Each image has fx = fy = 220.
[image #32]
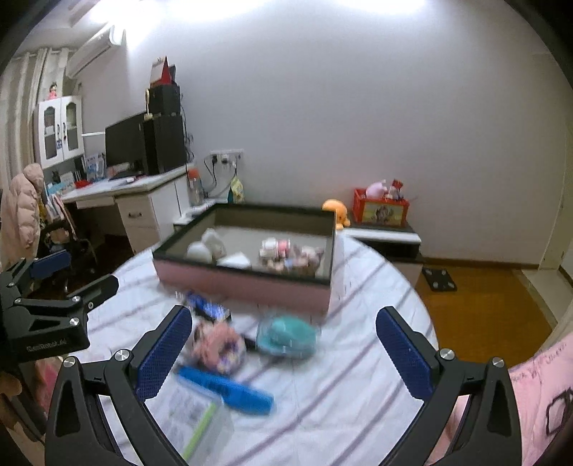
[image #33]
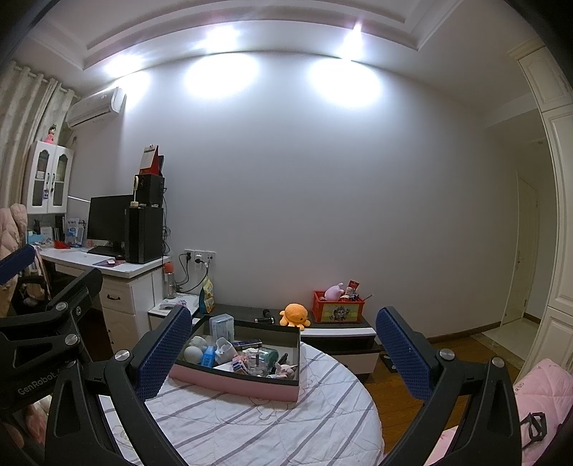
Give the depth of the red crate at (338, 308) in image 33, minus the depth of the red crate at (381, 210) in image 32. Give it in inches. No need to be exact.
8 inches.
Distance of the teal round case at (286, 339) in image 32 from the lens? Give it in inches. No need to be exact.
About 8 inches.
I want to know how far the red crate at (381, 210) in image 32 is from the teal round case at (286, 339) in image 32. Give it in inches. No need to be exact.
About 46 inches.
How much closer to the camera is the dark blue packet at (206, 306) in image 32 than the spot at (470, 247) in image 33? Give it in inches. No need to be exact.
52 inches.
